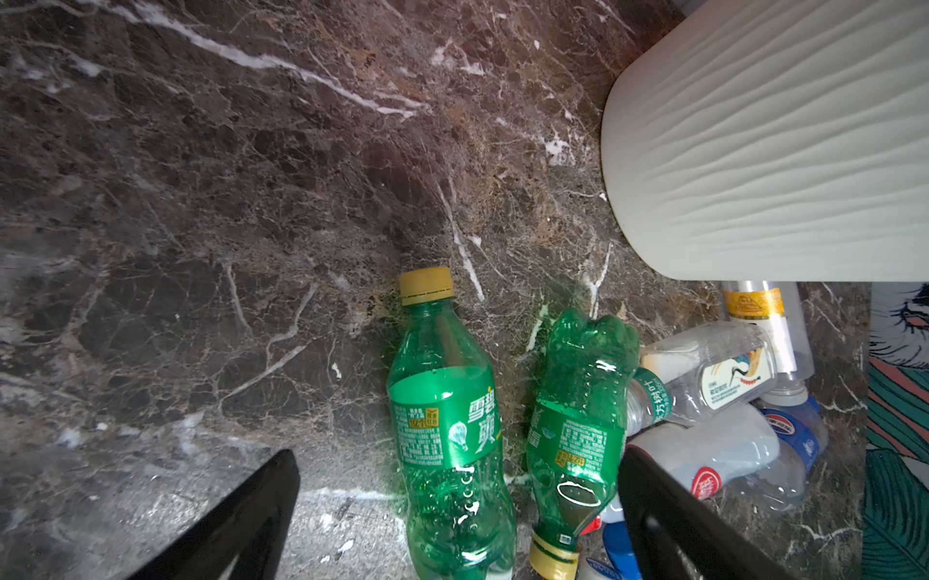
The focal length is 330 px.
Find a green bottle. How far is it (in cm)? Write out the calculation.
Location: (440, 379)
Edge pixels: (396, 432), (500, 419)
Span in pixels = sqrt((500 - 396)^2 + (432 - 419)^2) = 105 px
Actual span ≈ 5.5 cm
Depth = focal length * actual span / span in pixels = 330 * 5.5 / 105 = 17.3 cm
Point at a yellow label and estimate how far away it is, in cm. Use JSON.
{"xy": [750, 305], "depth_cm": 34.1}
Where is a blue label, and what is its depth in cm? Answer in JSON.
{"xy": [795, 433], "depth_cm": 32.7}
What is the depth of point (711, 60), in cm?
21.5
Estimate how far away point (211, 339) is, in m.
0.171
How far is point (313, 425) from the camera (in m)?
0.189
